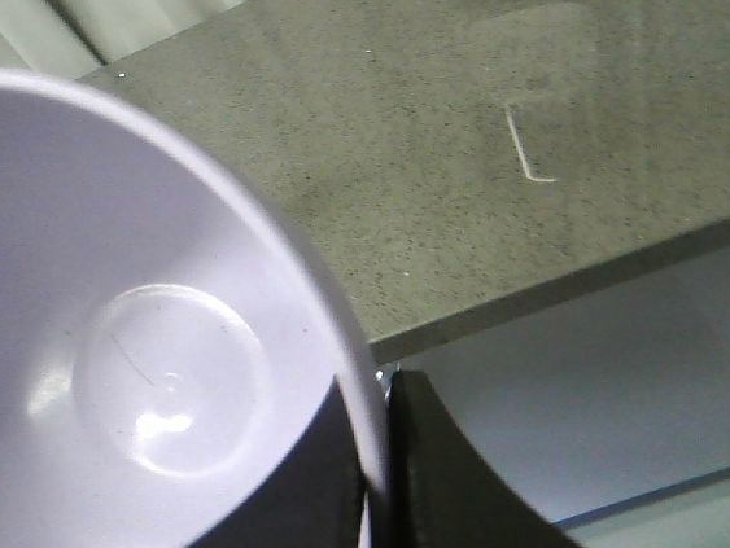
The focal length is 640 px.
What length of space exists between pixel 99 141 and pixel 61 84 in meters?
0.018

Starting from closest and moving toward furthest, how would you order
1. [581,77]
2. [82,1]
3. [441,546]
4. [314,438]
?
[441,546]
[314,438]
[581,77]
[82,1]

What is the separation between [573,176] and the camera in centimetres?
51.2

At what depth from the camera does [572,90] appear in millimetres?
567

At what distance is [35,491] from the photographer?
15.8cm

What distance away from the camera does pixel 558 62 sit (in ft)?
1.951

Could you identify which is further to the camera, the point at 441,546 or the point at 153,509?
the point at 153,509

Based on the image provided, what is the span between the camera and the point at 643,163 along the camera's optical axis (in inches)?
19.45

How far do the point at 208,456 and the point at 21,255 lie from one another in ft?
0.212

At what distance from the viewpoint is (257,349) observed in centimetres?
15.3

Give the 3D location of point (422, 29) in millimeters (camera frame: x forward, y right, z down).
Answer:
(705, 64, -272)

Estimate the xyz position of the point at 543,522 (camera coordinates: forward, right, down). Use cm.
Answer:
(7.1, 2.0, 2.8)

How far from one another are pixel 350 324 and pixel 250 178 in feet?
1.908

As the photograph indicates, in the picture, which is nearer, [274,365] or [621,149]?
[274,365]

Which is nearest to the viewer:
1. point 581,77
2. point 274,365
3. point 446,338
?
point 274,365

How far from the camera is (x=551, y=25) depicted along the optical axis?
24.75 inches

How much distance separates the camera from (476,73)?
628mm

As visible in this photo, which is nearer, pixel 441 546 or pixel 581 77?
pixel 441 546

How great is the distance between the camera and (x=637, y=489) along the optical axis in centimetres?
103.6

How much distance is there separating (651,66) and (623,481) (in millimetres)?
681

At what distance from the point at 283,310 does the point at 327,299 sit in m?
0.041

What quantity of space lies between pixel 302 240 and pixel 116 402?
0.085 metres

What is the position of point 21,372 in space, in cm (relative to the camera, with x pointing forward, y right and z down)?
(16.3, -8.5, 2.4)
